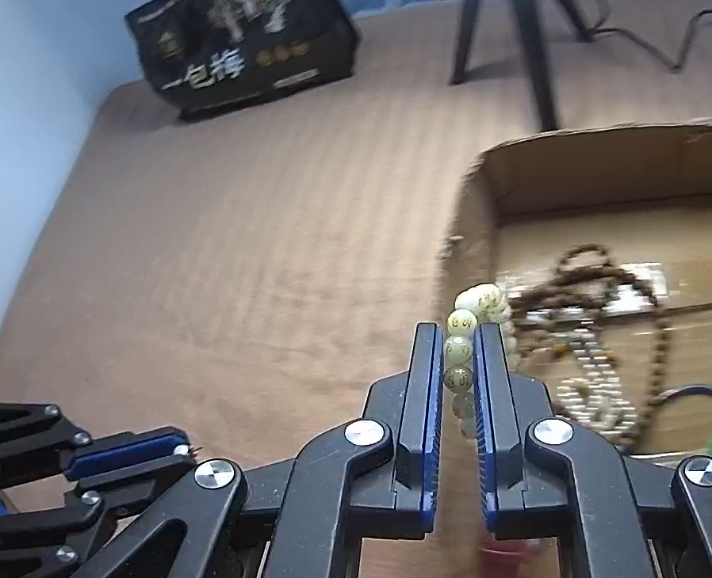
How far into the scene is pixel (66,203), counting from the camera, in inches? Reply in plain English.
23.6 inches, roughly.
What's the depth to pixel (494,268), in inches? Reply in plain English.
The depth is 11.2 inches.
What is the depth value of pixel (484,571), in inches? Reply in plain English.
It's 6.8 inches away.
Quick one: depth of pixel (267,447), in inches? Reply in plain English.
12.1 inches from the camera.
